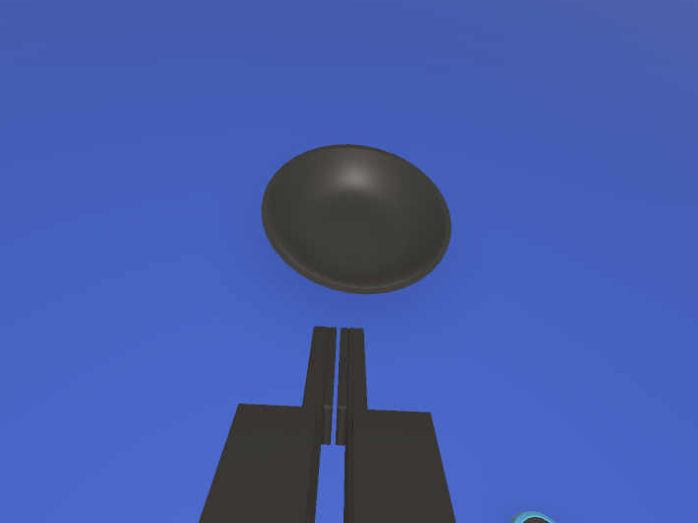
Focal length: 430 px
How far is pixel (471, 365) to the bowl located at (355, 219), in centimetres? About 9.8 centimetres
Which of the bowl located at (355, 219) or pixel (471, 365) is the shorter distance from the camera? Pixel (471, 365)
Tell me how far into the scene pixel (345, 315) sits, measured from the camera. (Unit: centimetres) About 21.6 centimetres
